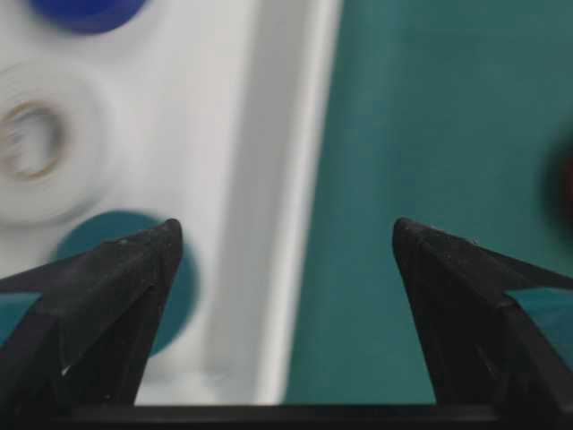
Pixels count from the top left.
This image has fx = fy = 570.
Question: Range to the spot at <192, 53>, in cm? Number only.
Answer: 29.3

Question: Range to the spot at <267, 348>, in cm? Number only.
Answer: 24.1

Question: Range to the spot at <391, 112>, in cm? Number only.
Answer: 28.5

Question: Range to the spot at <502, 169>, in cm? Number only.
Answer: 28.0

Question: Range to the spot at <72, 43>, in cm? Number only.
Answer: 29.6

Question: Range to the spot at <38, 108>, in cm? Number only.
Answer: 27.2

